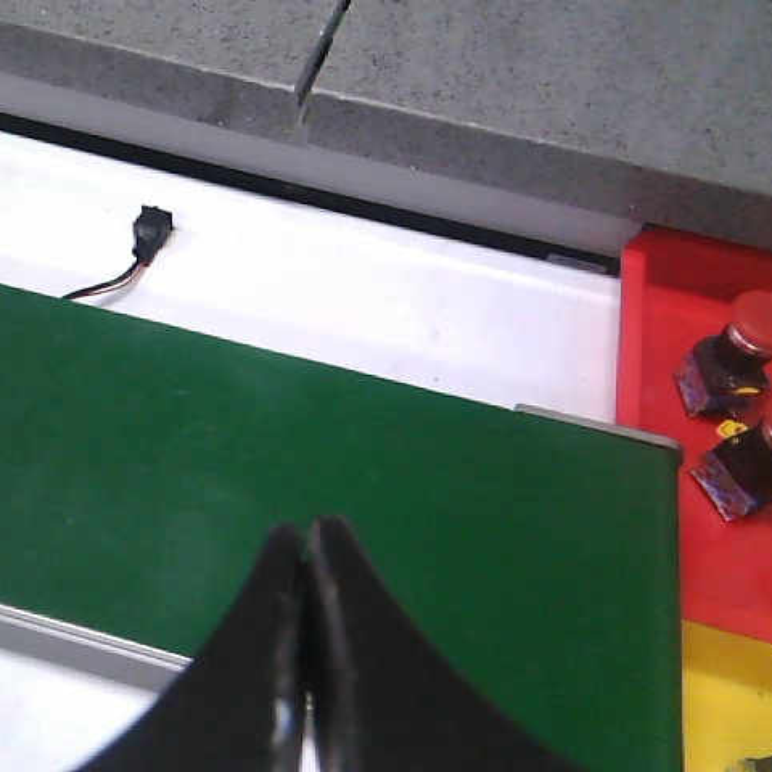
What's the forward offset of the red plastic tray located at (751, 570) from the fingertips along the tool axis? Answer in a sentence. The along-axis distance from the fingertips to the red plastic tray located at (751, 570) works out to 23.1 cm.
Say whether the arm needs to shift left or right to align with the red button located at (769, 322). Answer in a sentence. Measured against the claw, the red button located at (769, 322) lies right.
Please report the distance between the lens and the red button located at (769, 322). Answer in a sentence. Along the camera's viewing axis, the red button located at (769, 322) is 39.4 cm out.
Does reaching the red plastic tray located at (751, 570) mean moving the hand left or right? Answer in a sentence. The side of the gripper that the red plastic tray located at (751, 570) is on is the right.
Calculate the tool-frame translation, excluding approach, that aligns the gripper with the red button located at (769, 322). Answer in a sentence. Aligning the claw with the red button located at (769, 322) in the gripper's own frame takes 23.0 cm to the right and 4.6 cm down.
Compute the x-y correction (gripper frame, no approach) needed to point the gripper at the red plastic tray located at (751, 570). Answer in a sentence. The in-plane displacement from the gripper axis to the red plastic tray located at (751, 570) amounts to 22.0 cm to the right and 16.0 cm down.
